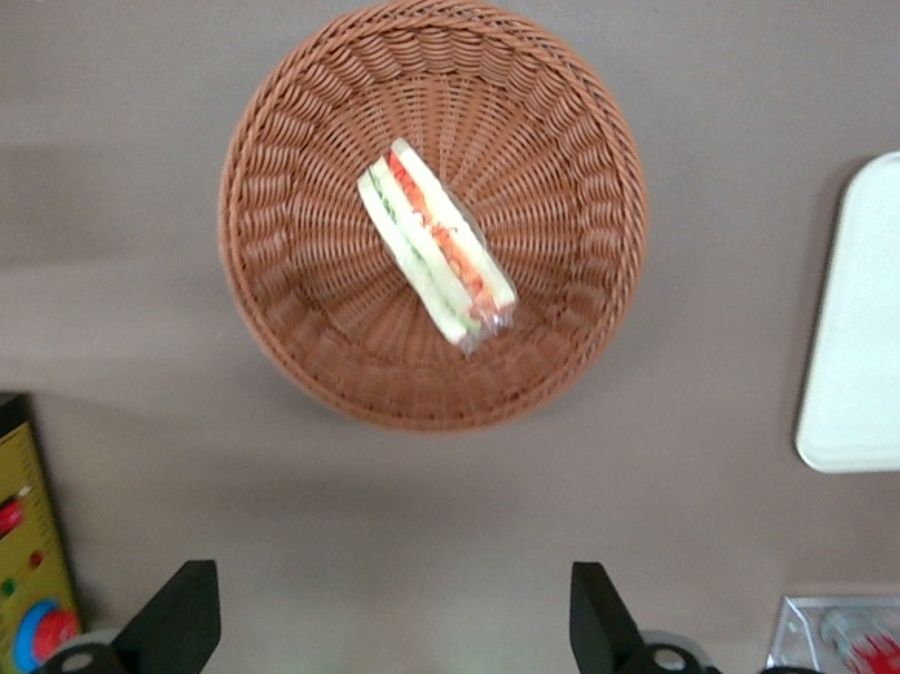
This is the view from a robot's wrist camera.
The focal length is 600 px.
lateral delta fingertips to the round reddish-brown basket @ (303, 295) Left: 9.6 cm
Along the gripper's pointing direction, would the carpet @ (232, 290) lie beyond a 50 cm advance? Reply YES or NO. Not in this picture
